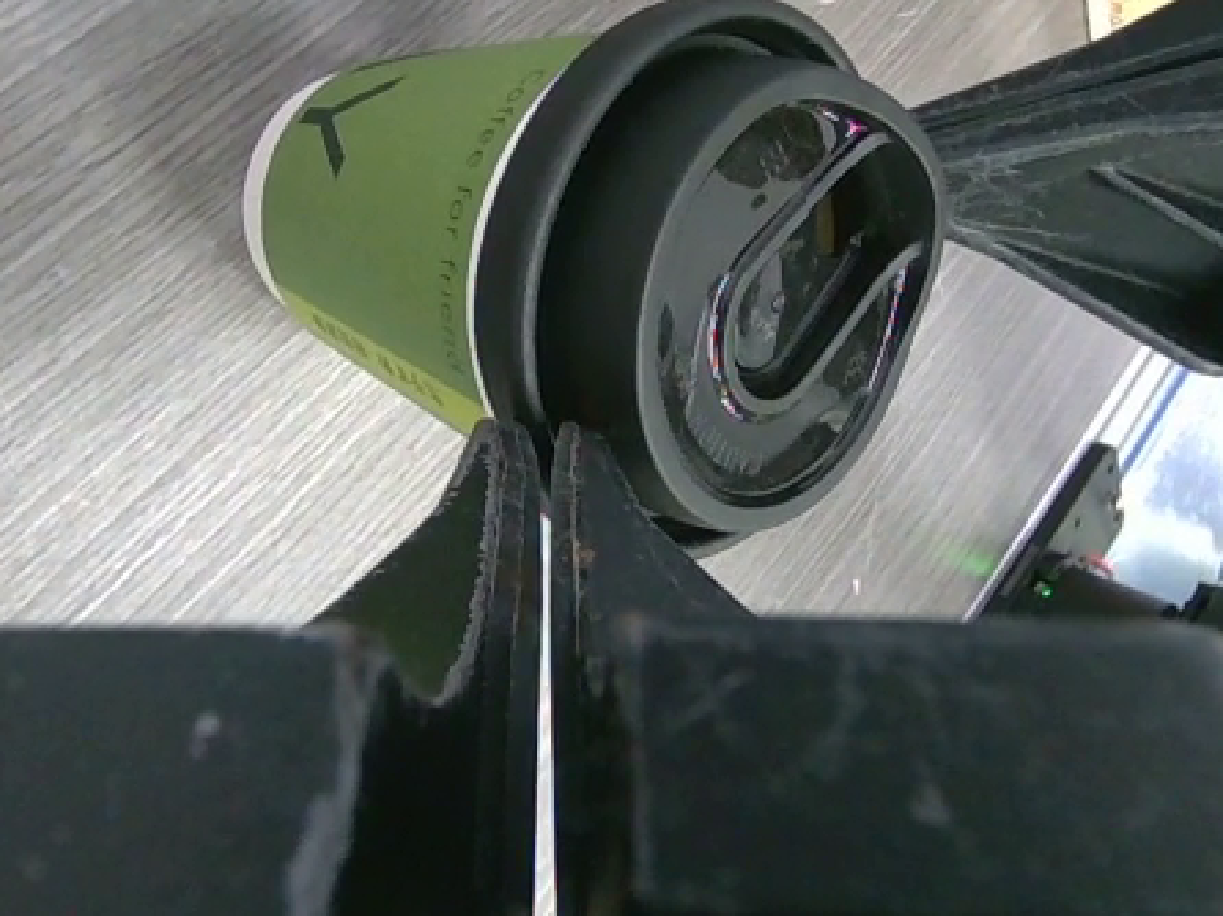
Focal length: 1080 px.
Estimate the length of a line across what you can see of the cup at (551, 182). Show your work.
Physical size ≈ 12.2 cm
Opposite edges: (335, 74), (904, 359)
Size in the image = √((904 − 335)² + (359 − 74)²) = 636 px
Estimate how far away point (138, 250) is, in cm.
21.5
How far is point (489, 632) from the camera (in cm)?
7.7
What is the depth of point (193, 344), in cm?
22.6
